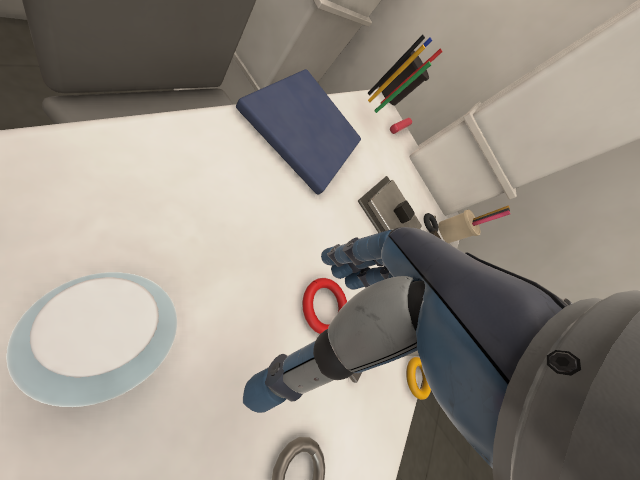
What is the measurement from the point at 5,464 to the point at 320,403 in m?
0.27

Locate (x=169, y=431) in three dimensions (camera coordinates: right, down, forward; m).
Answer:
(-0.135, 0.171, 0.212)

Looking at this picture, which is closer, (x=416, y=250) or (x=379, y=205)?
(x=416, y=250)

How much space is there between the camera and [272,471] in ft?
0.83

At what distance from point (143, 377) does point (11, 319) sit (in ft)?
0.49

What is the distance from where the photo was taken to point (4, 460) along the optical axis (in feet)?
0.52

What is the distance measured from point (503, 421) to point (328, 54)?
1.31 m

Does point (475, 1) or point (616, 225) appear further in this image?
point (616, 225)

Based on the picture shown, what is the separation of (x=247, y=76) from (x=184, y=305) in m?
1.05

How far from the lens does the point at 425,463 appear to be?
1.45m

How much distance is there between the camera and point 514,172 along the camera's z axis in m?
0.67

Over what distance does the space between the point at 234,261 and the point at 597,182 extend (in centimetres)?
134.1

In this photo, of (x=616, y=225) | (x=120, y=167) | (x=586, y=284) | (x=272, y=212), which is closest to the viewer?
(x=120, y=167)

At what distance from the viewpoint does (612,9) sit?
0.71 meters

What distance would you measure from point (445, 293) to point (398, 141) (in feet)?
2.73

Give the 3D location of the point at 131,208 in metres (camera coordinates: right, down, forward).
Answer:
(-0.199, -0.033, 0.250)

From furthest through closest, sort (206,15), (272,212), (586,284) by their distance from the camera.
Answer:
(586,284) → (206,15) → (272,212)

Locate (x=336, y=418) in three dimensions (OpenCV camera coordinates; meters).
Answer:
(0.022, 0.240, 0.318)

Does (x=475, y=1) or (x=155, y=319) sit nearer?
(x=155, y=319)

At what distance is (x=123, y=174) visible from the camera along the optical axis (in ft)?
0.84

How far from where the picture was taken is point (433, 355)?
0.06 metres

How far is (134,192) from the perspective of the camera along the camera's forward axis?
0.840ft

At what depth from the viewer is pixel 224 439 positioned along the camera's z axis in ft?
0.77
